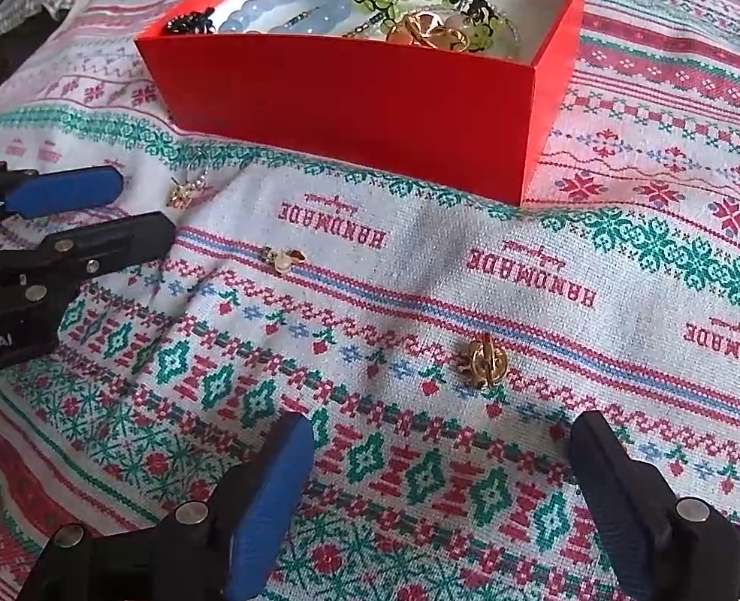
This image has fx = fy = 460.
The depth offset of the point at (732, 109) relative to the point at (77, 468) is 3.2 cm.
The point at (672, 505) and the patterned bedspread near (722, 214) are 11.2 cm apart.
Given the patterned bedspread near (722, 214) and the point at (672, 505), the farther one from the lens is the patterned bedspread near (722, 214).
The distance of the point at (180, 143) from the point at (732, 109) is about 27.5 cm.
Of the point at (168, 244) and the point at (468, 293), the one with the larger depth is the point at (168, 244).
Of the point at (524, 561) and the point at (180, 143), the more distant from the viewpoint is the point at (180, 143).
